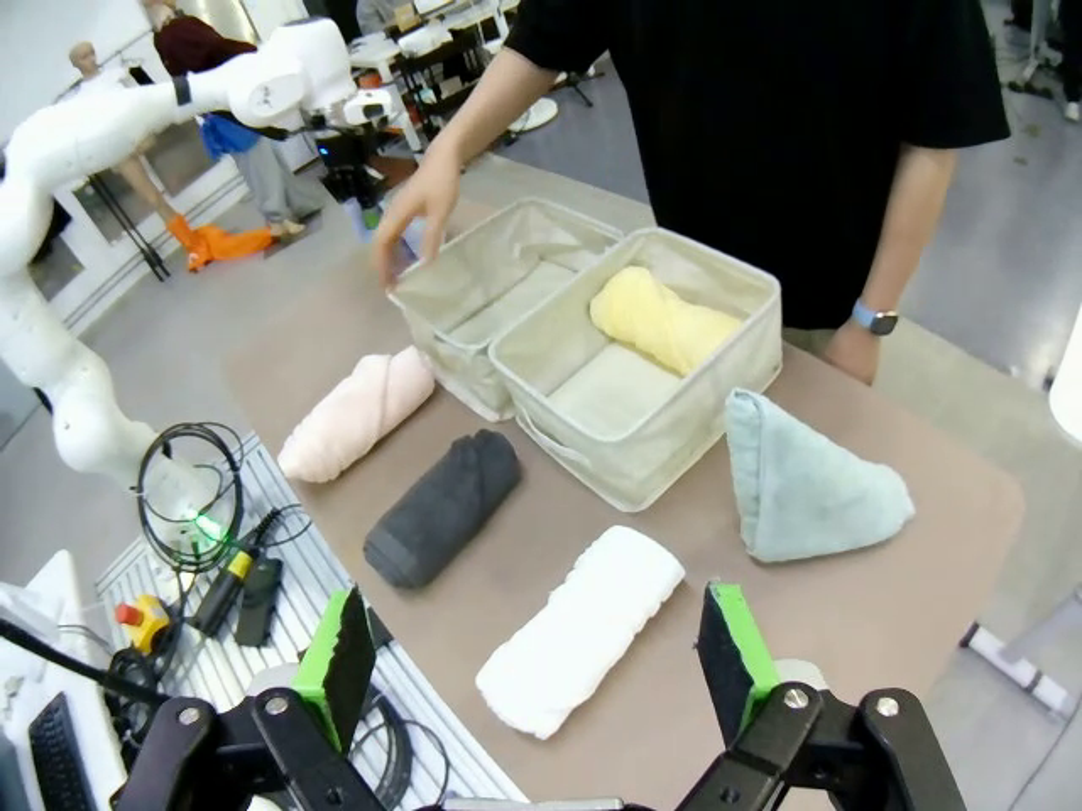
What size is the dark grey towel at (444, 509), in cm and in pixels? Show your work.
Real size ≈ 20.8 cm
Endpoints: (381, 576), (508, 442)
Size in pixels = sqrt((508 - 381)^2 + (576 - 442)^2) = 185 px
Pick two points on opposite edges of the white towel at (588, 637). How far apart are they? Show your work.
Real size ≈ 8.3 cm
Endpoints: (548, 602), (615, 662)
Size in pixels = sqrt((615 - 548)^2 + (662 - 602)^2) = 90 px
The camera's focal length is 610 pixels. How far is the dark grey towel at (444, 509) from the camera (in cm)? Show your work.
Depth = focal length * real size / size in pixels = 610 * 20.8 / 185 = 68.6 cm
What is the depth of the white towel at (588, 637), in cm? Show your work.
Depth = focal length * real size / size in pixels = 610 * 8.3 / 90 = 56.3 cm
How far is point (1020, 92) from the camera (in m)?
2.516
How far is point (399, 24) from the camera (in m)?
2.829
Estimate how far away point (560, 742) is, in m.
0.533
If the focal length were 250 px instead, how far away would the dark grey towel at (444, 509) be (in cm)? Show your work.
Depth = focal length * real size / size in pixels = 250 * 20.8 / 185 = 28.1 cm
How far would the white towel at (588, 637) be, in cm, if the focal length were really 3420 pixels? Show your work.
Depth = focal length * real size / size in pixels = 3420 * 8.3 / 90 = 315.4 cm
